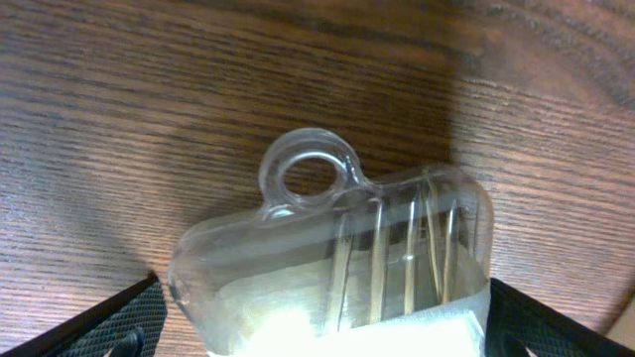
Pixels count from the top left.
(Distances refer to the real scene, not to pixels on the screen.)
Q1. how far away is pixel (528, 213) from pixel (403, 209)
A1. roughly 43 millimeters

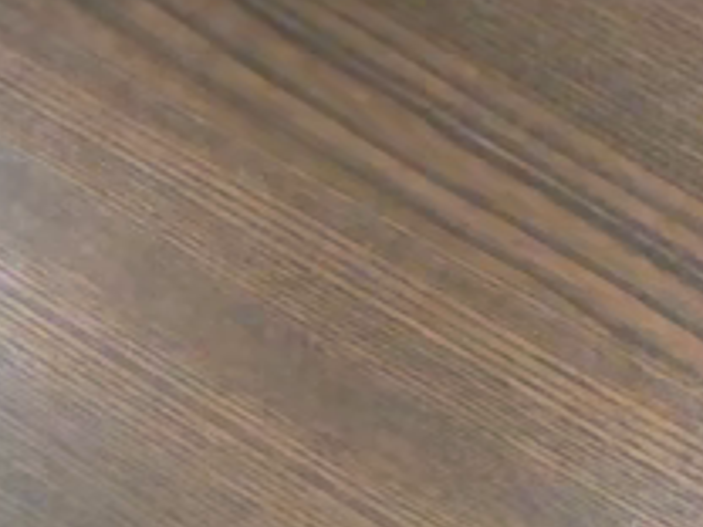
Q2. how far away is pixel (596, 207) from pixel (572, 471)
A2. roughly 63 millimeters

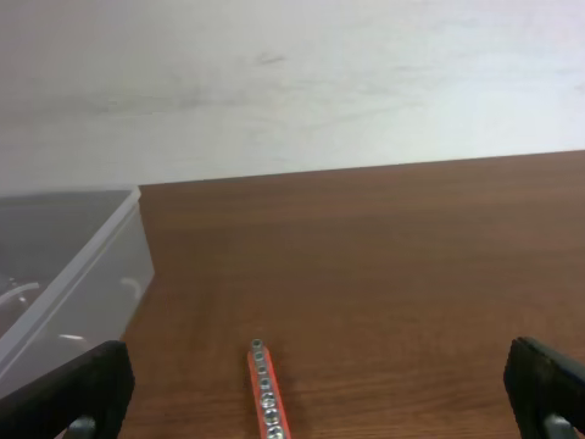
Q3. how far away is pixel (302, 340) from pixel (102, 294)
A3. roughly 161 millimeters

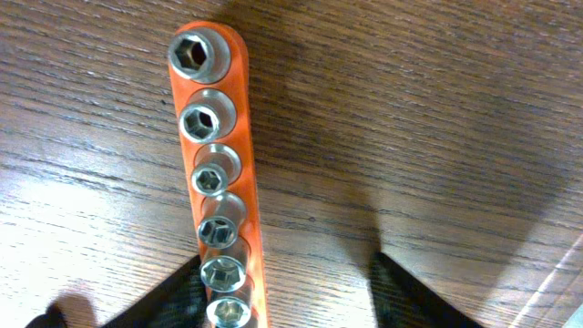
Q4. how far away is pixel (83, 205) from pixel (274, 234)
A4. roughly 59 millimeters

